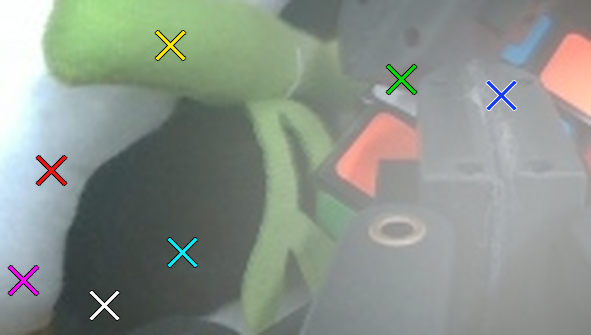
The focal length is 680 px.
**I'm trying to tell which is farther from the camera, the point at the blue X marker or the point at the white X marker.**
The point at the white X marker lies farther out.

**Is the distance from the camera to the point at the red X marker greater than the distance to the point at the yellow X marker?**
yes

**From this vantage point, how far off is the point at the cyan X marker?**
Maybe 12.9 cm.

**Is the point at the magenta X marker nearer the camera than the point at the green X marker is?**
no

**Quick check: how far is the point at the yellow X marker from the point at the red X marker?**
About 4.2 cm.

